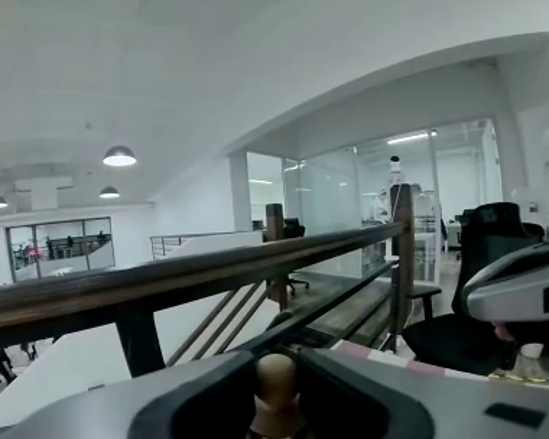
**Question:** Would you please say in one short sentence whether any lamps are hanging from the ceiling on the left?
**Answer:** Yes, there are lamps hanging from the ceiling on the left.

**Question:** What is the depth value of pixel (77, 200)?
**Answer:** 452 cm

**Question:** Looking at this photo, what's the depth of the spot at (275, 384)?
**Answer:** 9 cm

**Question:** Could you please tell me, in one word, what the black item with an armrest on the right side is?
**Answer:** Chair

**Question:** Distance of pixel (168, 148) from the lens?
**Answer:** 409 cm

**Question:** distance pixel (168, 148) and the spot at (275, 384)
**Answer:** 479 cm

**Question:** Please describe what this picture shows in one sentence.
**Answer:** A gripper holds a small, light brown, rounded object in front of a dark railing, in a white-walled office with glass partitions and black office chairs.

